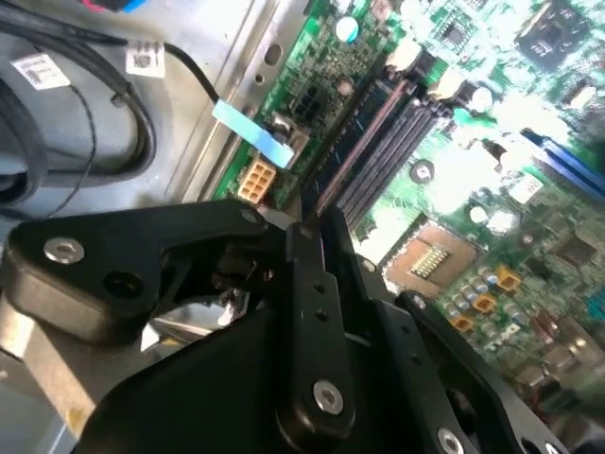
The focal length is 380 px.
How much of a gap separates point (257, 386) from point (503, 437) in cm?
5.3

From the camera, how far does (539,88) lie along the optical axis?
6.29 inches

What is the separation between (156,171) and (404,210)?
0.126 m

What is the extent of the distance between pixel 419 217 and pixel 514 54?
81 millimetres

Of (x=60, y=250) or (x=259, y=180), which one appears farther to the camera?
(x=259, y=180)

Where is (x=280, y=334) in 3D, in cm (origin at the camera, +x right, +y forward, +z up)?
(-0.5, 8.1, -2.3)

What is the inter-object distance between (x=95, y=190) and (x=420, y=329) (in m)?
0.170

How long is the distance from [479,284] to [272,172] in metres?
0.136

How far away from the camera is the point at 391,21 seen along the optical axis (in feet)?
0.474

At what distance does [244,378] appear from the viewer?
68mm

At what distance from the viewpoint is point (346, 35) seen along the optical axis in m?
0.140

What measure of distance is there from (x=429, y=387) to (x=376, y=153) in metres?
0.113

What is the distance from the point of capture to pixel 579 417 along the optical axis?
194 millimetres

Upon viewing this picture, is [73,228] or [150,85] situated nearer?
[73,228]

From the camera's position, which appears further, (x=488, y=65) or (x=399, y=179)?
(x=399, y=179)

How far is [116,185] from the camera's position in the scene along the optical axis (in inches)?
7.49

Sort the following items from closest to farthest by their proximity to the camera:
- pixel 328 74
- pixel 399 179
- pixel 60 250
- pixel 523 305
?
pixel 60 250 < pixel 328 74 < pixel 399 179 < pixel 523 305

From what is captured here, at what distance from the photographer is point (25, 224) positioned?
0.226 feet

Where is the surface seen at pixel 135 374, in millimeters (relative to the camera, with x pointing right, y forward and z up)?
(-28, 61, -24)

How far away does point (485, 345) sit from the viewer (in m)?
0.241

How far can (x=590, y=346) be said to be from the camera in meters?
0.215

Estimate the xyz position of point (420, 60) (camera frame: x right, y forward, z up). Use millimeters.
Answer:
(43, 136, 61)

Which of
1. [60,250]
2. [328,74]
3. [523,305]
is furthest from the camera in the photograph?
[523,305]
